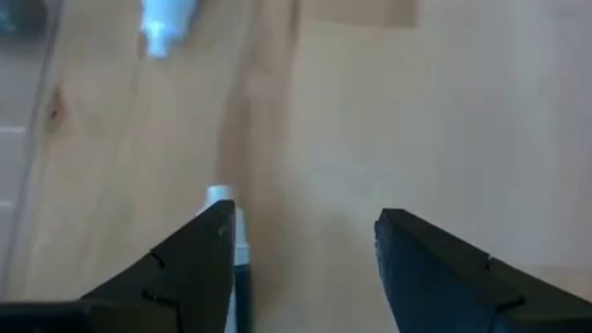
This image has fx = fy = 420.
> Give the depth of the spot at pixel (x=428, y=57) relative to the camera.
16.2 centimetres.
> Is the separation between the spot at pixel (x=588, y=99) and the camera under 22 centimetres?
Yes.
> Quick one: the spot at pixel (x=18, y=276) nearer the lens than the spot at pixel (x=448, y=276)?
No.
> Distance of the spot at pixel (x=329, y=20) from the lens?
16.7 centimetres.
> From the viewpoint of this shot, is the spot at pixel (x=525, y=68) under 30 centimetres away?
Yes.
> How far apart are the spot at pixel (x=18, y=276) and the spot at pixel (x=428, y=57) in real space, point to point?
17.5 centimetres.
